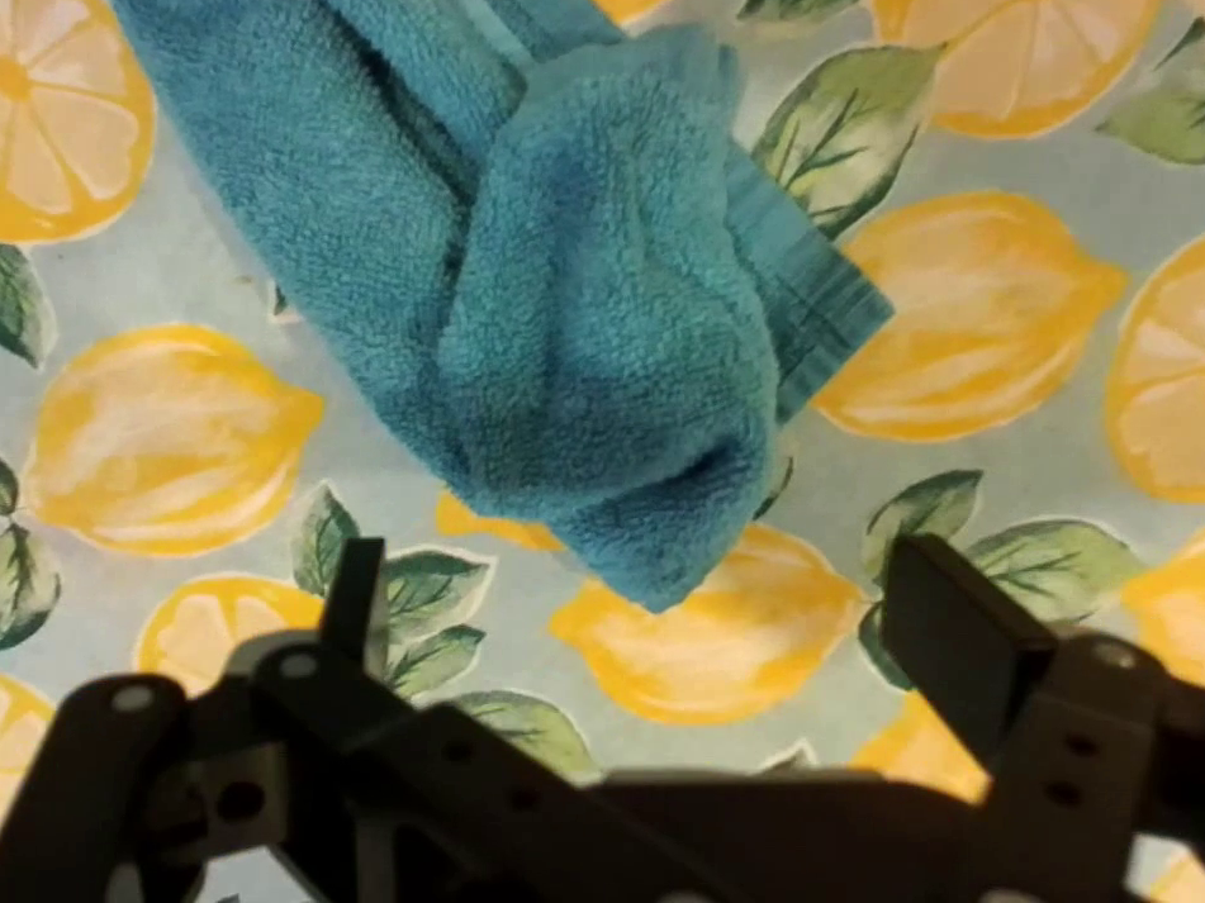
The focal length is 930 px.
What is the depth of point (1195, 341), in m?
0.25
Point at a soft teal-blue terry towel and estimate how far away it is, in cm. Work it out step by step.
Location: (582, 303)
Opposite edges: (330, 347), (723, 46)
Span in the image = √((723 − 330)² + (347 − 46)²) = 495 px
Physical span ≈ 12.1 cm
Distance from the camera = focal length × physical span / span in the image = 930 × 12.1 / 495 = 22.7 cm
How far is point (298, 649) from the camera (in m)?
0.12
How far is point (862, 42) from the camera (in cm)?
23.2
